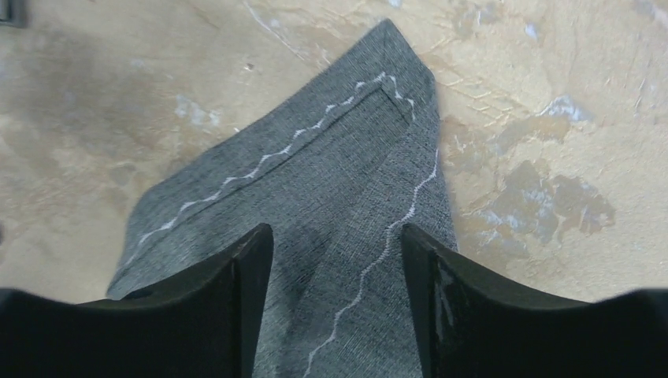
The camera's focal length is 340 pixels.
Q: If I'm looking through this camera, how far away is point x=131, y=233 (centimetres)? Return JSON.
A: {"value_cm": 15.6}
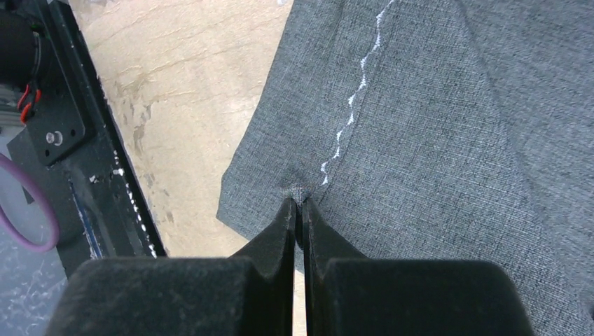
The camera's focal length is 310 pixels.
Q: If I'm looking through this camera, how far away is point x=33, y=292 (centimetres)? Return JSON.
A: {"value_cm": 30.4}
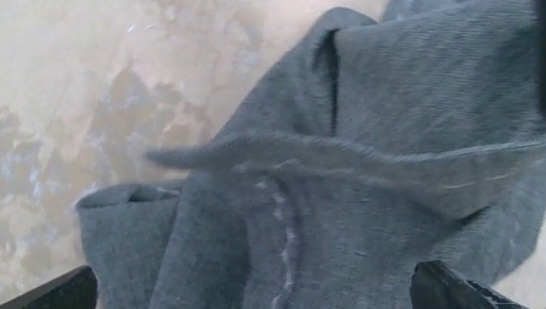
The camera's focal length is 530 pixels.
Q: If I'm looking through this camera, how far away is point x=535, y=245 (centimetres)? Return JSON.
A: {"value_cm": 29.4}
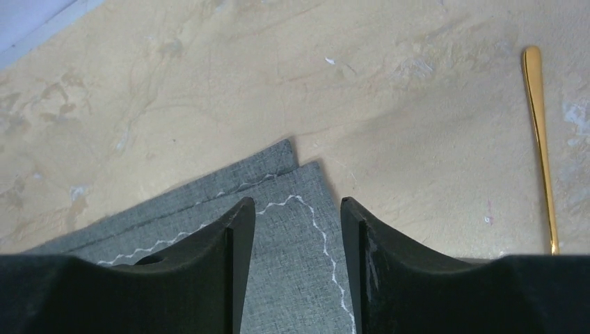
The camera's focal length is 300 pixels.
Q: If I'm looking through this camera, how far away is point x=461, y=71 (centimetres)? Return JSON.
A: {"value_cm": 21.3}
